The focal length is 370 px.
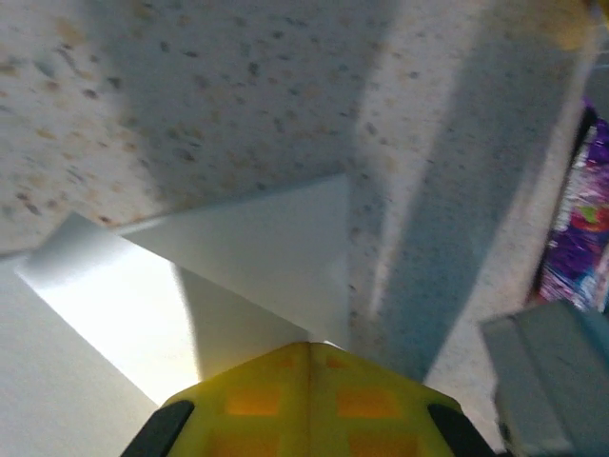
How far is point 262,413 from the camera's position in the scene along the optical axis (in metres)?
0.064

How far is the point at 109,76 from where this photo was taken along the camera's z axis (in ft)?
0.218

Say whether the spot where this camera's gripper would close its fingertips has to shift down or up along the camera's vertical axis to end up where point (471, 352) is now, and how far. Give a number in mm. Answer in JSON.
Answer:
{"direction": "down", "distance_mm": 38}

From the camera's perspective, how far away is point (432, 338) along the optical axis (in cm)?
17.4

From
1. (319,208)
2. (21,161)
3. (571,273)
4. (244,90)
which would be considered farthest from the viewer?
(571,273)

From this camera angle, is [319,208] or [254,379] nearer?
[254,379]

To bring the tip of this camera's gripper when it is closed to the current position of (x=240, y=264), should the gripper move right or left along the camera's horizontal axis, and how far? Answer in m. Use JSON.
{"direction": "left", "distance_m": 0.017}

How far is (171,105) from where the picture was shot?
2.93 inches

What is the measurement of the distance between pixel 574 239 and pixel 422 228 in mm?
165

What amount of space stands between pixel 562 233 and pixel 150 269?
0.272 meters

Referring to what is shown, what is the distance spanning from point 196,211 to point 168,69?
2.9 cm

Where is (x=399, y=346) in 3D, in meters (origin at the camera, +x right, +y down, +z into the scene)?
(0.040, 0.049, 0.155)

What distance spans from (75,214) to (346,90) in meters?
0.076

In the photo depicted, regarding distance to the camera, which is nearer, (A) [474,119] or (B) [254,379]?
(B) [254,379]

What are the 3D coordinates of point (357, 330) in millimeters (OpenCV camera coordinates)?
(19, 37, 133)

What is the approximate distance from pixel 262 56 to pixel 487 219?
5.91 inches

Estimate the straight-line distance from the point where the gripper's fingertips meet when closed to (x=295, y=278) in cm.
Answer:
2.4

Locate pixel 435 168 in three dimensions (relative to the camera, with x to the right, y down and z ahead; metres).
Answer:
(0.051, -0.023, 0.145)

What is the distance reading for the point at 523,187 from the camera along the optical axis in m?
0.214

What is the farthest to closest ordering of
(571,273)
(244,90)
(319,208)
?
(571,273) > (319,208) > (244,90)

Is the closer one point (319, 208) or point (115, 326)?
point (115, 326)

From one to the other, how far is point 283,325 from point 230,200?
4.1 cm

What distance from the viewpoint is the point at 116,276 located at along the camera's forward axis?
0.241ft

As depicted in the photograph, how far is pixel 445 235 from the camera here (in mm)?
162

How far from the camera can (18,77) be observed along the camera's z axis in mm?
58

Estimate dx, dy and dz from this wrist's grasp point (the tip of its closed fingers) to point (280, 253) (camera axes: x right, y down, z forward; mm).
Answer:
(-8, -27, 7)

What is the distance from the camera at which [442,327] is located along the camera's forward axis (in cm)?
17.9
